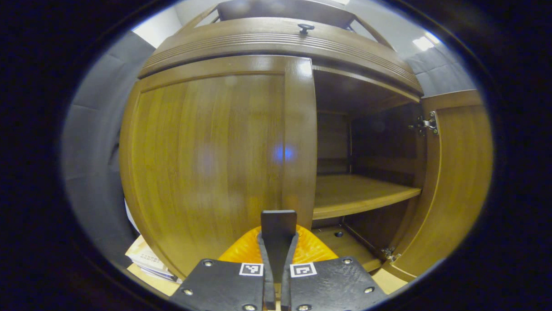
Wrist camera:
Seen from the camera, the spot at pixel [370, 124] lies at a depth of 41.0 centimeters.
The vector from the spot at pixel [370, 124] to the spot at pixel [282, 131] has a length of 41.6 centimeters.
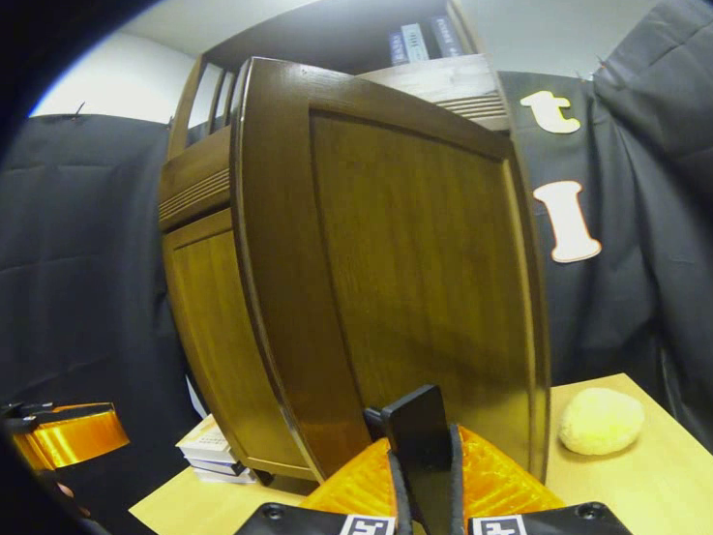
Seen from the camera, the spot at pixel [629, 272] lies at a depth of 81.9 centimeters.
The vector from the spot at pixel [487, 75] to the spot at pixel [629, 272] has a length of 101.2 centimeters.
